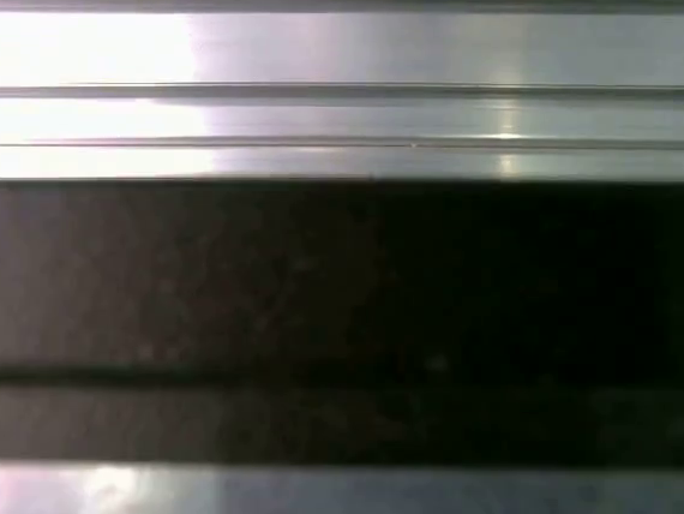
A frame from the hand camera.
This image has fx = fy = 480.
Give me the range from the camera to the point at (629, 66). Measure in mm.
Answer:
Roughly 203 mm.
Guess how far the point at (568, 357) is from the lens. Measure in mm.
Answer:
The depth is 190 mm.
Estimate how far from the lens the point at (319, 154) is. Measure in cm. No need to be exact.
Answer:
Somewhere near 20 cm.
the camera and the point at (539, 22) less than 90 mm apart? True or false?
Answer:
false
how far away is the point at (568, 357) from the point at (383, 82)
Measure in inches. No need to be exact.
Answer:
Somewhere around 5 in.
